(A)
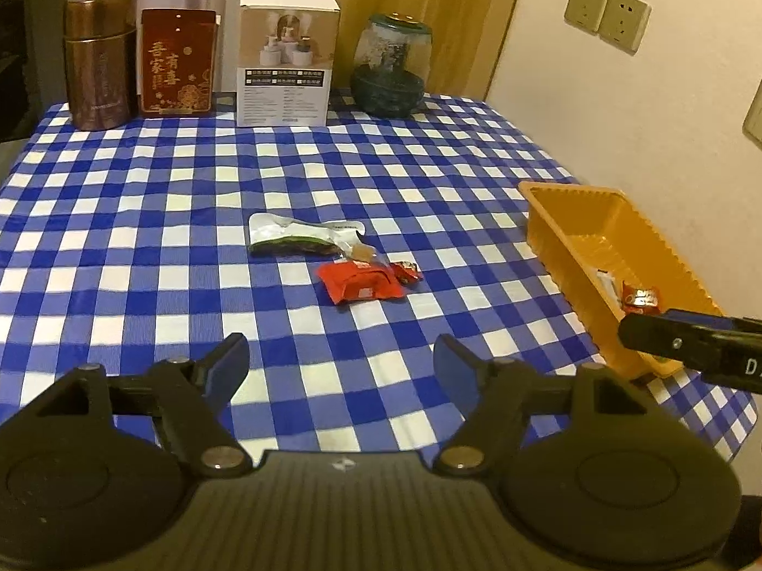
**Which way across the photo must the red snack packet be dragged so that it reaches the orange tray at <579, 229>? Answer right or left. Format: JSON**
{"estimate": "right"}

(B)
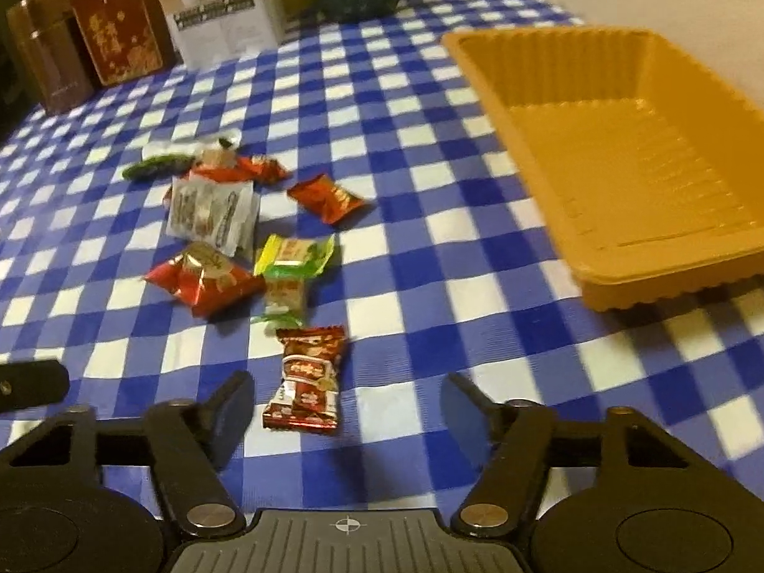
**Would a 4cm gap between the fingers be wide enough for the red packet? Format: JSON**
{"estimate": true}

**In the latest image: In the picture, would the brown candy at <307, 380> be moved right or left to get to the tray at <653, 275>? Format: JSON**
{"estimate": "right"}

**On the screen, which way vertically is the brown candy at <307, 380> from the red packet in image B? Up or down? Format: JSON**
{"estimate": "down"}

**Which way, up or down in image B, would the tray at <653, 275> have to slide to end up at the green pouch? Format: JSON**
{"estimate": "up"}

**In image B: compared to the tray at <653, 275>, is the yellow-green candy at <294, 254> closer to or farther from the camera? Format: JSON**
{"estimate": "farther"}

